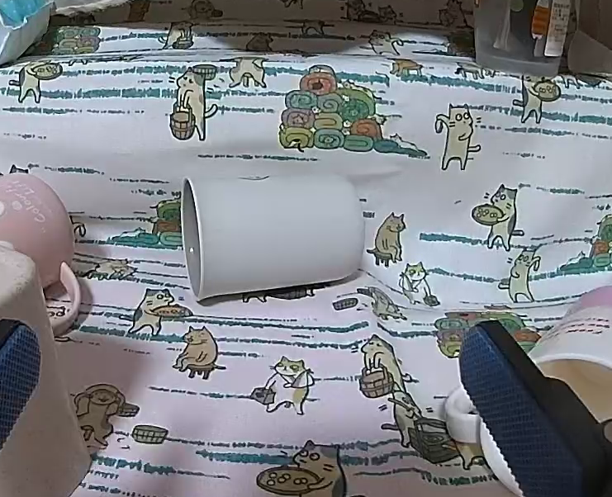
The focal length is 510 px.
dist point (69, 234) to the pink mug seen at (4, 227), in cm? 5.6 centimetres
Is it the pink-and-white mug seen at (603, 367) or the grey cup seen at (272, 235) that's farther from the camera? the grey cup
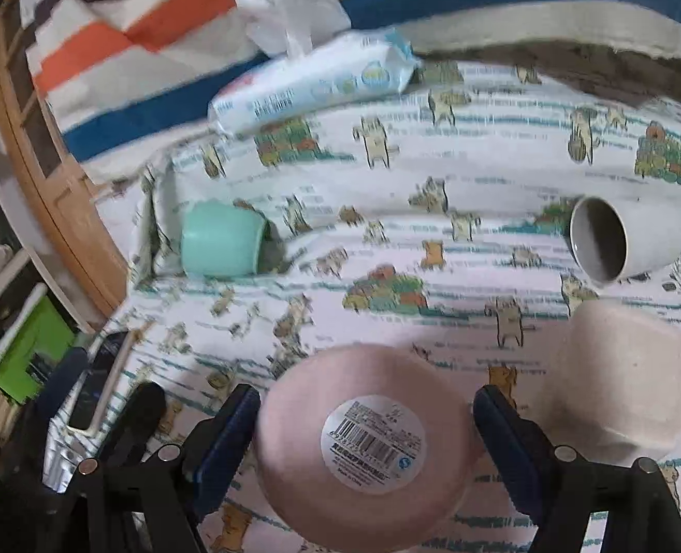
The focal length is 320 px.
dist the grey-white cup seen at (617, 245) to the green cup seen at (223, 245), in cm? 42.9 centimetres
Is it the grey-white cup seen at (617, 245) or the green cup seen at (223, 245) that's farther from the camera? the green cup
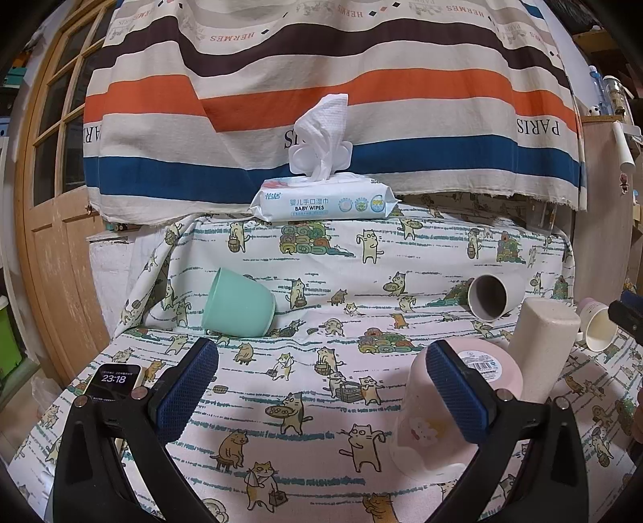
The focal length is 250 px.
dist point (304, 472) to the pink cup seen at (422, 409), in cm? 10.4 centimetres
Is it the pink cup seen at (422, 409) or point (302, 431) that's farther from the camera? point (302, 431)
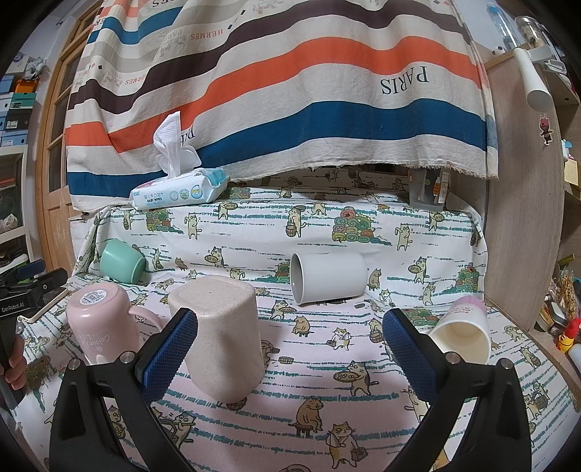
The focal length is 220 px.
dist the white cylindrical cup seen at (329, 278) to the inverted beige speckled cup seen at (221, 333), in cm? 20.7 centimetres
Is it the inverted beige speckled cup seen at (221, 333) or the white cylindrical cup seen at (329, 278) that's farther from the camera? the white cylindrical cup
